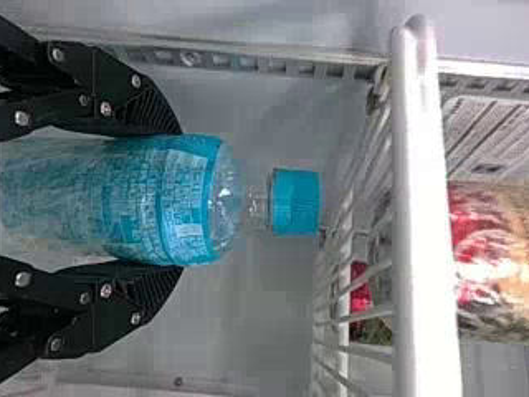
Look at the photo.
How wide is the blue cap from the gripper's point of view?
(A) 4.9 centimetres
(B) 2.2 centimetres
(B)
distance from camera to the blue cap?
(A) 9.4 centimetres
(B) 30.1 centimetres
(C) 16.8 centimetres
(C)
